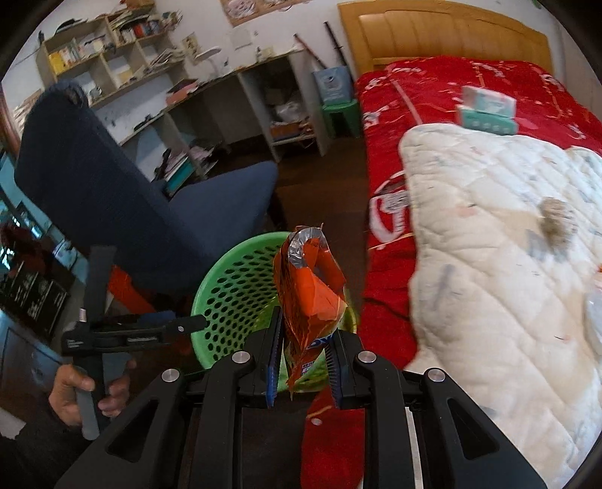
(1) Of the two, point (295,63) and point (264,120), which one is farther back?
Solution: point (264,120)
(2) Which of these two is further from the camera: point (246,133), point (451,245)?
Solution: point (246,133)
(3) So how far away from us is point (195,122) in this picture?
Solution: around 185.4cm
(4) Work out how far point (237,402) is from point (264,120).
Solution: around 167.5cm
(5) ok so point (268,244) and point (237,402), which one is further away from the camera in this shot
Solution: point (268,244)
